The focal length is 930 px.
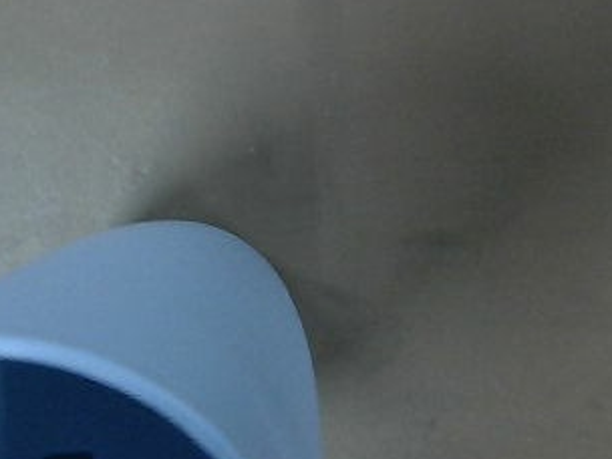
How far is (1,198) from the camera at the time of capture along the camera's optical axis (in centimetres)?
22.0

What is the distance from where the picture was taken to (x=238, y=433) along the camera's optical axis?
0.133m

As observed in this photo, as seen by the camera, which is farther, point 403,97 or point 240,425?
point 403,97

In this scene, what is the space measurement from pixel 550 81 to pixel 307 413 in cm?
8.8

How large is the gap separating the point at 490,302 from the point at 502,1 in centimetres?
6.9

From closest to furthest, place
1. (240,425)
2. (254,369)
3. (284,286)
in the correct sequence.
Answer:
(240,425) → (254,369) → (284,286)

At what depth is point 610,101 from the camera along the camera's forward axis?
201mm

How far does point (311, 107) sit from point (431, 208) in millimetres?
36

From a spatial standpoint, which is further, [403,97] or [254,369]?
[403,97]

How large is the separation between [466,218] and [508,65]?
1.41 inches

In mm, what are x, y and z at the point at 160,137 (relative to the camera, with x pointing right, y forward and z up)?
(-33, 213, 21)

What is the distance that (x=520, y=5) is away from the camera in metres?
0.197

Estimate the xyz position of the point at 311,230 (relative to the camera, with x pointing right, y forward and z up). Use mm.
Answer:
(1, 215, 0)

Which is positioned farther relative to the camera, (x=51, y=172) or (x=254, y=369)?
(x=51, y=172)

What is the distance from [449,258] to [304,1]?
0.067 m

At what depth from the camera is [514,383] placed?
220mm

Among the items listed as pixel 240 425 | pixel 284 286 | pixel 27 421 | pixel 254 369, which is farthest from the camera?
pixel 284 286

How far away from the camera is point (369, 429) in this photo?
0.227 metres

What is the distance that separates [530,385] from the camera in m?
0.220

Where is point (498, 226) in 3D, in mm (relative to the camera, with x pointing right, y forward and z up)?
(43, 211, 1)

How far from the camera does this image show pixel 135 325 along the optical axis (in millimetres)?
148

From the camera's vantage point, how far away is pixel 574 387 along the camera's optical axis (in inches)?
8.63

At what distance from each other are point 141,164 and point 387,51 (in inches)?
2.44
